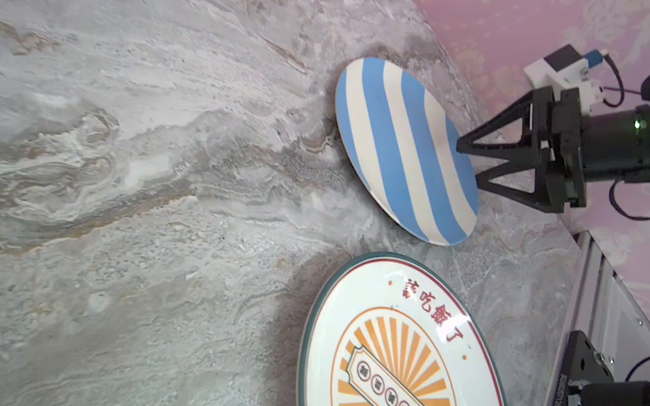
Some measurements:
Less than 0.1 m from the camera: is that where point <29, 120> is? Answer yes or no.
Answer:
no
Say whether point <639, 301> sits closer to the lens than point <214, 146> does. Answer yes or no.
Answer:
no
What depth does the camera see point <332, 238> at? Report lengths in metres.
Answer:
~0.312 m
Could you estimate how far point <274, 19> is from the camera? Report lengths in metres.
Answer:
~0.376 m
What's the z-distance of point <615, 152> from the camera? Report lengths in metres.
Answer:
~0.364 m
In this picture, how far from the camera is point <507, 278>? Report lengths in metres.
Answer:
~0.457 m
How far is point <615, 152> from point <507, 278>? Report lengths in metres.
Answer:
~0.155 m
